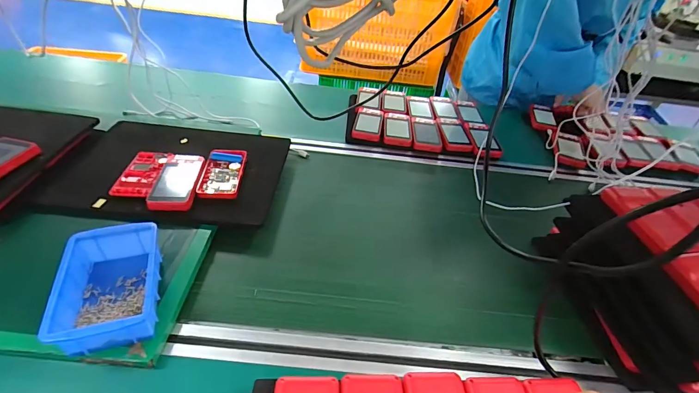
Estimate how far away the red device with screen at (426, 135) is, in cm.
82.8
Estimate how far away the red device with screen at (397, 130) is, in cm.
83.4
